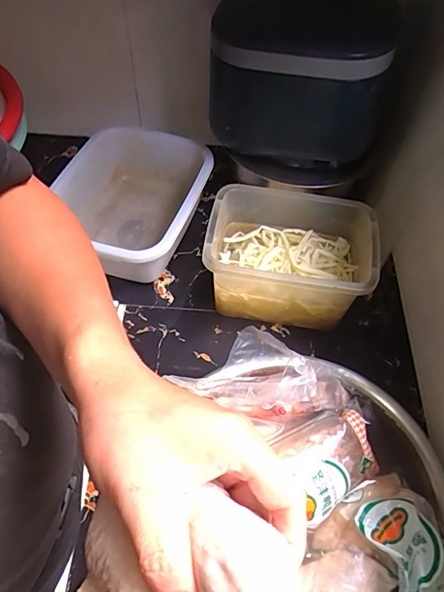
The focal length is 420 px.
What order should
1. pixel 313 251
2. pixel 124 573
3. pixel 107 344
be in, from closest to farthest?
pixel 124 573 → pixel 107 344 → pixel 313 251

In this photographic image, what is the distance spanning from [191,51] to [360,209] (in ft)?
1.74

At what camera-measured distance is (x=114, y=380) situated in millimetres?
206

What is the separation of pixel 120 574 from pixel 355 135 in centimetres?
57.3

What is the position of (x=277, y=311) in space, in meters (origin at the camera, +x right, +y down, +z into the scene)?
(0.087, 0.026, 0.652)

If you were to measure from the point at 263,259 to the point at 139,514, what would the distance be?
54.2cm

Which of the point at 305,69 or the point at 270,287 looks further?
the point at 270,287

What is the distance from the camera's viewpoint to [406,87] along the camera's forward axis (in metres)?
0.49

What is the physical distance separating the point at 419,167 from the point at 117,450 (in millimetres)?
561

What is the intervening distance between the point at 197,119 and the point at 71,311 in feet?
2.85

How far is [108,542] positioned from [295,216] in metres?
0.57

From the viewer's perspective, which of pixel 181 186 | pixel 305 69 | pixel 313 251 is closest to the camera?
pixel 305 69

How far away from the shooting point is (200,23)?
83.5 cm

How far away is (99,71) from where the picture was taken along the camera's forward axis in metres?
1.02

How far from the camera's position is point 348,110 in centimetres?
54.7

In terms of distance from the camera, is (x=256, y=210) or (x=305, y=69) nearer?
(x=305, y=69)

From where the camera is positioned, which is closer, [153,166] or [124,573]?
[124,573]

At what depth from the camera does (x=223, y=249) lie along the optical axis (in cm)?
69.8

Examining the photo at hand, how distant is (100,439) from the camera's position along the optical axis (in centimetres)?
18.5

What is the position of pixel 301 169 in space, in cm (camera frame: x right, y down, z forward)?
(12.5, -19.5, 67.0)

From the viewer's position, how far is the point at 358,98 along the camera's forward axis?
0.53 m

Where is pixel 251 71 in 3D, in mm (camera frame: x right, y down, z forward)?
(36, -277, 546)

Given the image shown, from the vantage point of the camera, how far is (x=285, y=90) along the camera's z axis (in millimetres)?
546
